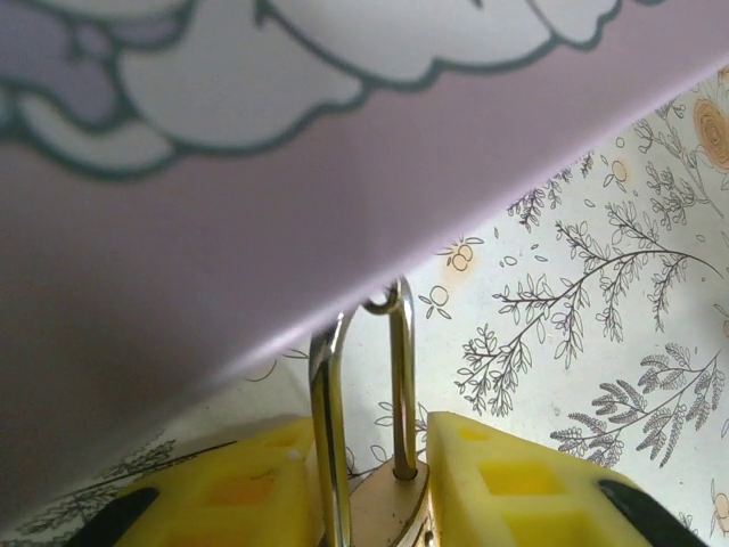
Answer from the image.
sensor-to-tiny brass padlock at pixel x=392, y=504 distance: 8.3 centimeters.
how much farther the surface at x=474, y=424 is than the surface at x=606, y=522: 2.9 centimeters.
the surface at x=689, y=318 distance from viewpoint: 18.1 centimeters.
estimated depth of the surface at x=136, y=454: 8.1 centimeters.
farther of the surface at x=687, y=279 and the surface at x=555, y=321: The surface at x=687, y=279.
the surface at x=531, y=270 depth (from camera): 14.0 centimeters.
